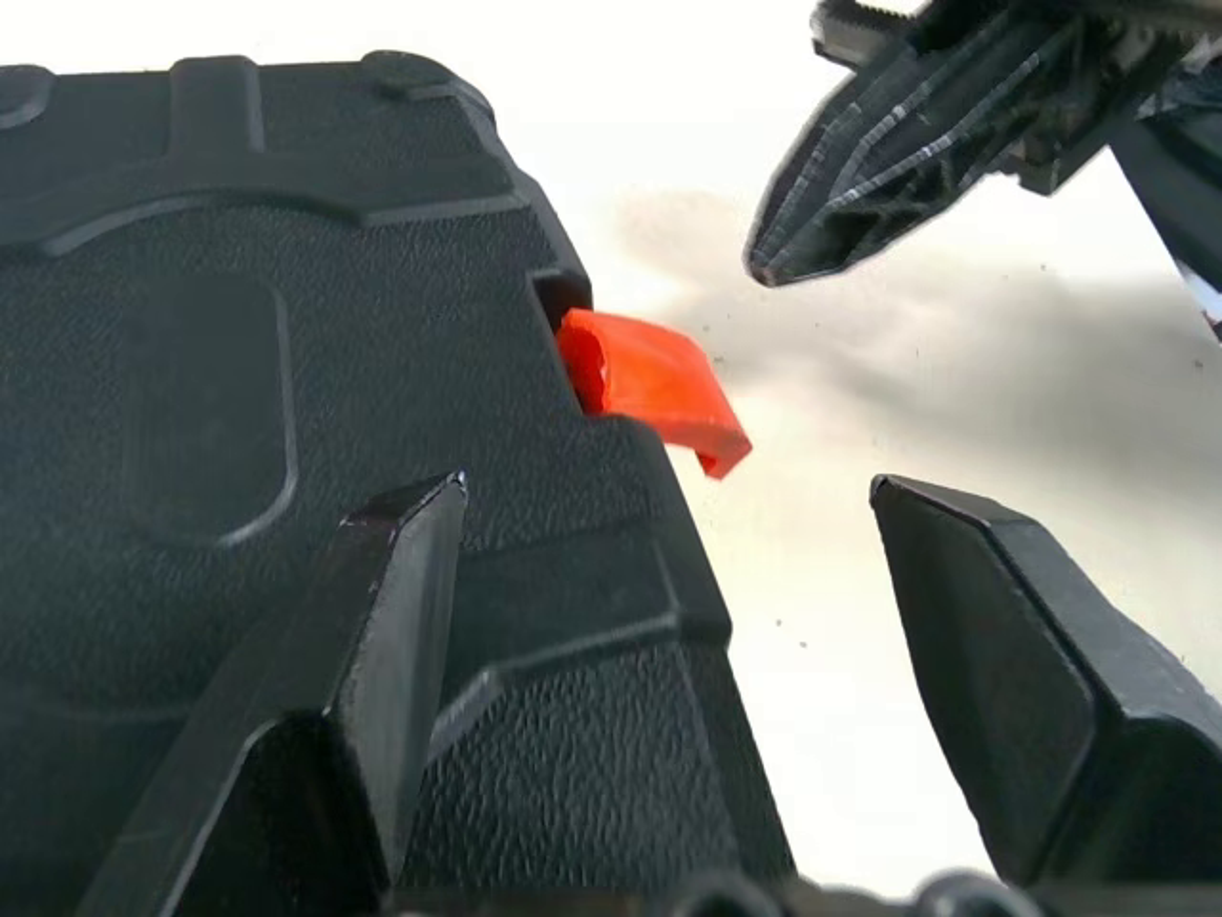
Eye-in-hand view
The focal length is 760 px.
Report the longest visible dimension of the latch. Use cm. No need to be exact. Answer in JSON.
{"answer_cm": 4}
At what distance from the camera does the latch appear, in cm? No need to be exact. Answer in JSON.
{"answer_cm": 13}
